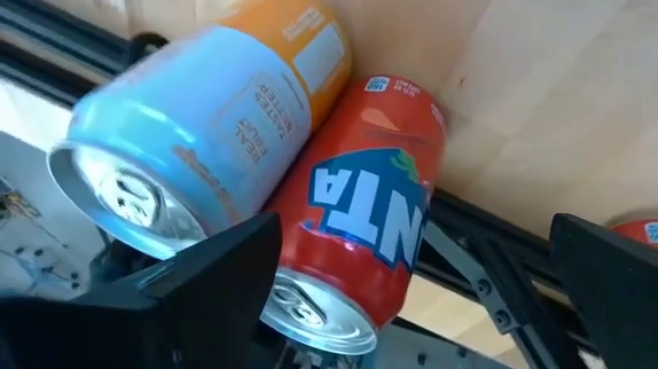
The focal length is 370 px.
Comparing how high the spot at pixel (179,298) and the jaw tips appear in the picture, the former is lower.
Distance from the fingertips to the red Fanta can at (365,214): 0.028 meters.
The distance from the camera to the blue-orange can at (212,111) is 0.117 meters.
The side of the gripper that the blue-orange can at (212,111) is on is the left.
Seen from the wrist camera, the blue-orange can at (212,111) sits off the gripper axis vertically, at 0.032 meters up.
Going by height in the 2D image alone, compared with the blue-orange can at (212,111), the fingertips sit lower.
